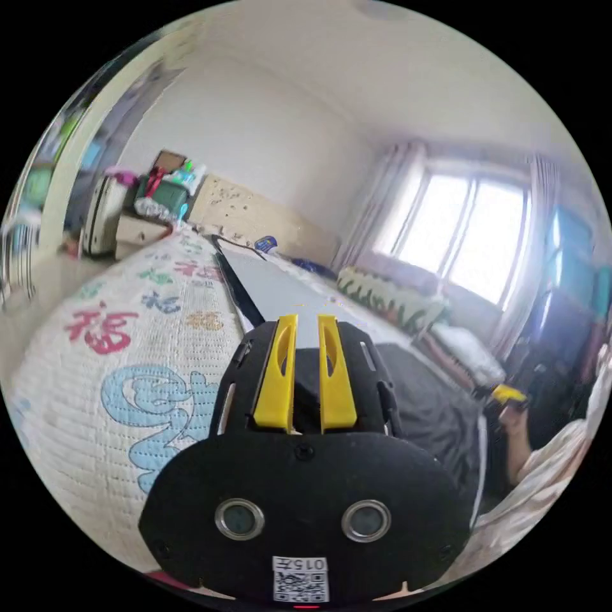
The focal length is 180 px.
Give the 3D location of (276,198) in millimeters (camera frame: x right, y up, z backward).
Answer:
(-452, 1622, -2243)

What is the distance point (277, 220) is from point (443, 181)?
2741 millimetres

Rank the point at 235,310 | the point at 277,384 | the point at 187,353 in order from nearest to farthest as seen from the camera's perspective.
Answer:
the point at 277,384 < the point at 187,353 < the point at 235,310

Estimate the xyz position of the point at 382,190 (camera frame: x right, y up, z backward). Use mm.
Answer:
(1152, 1909, -2290)

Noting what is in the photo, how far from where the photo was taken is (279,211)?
7.629ft

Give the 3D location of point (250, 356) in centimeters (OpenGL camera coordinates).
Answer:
(-3.0, -2.2, -8.7)

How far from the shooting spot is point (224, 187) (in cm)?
180.4

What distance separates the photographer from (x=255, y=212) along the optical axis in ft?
7.06

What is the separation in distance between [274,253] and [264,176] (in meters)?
1.12

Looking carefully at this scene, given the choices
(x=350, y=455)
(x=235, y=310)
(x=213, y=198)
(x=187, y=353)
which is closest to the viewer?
(x=350, y=455)

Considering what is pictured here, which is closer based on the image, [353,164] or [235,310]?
[235,310]

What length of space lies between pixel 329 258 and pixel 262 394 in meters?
3.14

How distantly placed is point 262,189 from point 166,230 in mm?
1452

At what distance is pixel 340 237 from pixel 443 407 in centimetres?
308.6

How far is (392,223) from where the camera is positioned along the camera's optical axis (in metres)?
2.24

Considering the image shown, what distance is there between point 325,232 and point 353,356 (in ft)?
10.13

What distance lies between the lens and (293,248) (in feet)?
8.68

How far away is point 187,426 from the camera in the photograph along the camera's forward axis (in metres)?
0.15

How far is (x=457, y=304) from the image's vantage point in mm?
1480

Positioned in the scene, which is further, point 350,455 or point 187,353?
point 187,353

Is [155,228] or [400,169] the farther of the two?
[400,169]

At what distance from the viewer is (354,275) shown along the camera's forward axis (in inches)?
70.83

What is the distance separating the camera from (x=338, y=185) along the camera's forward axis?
2.58 metres
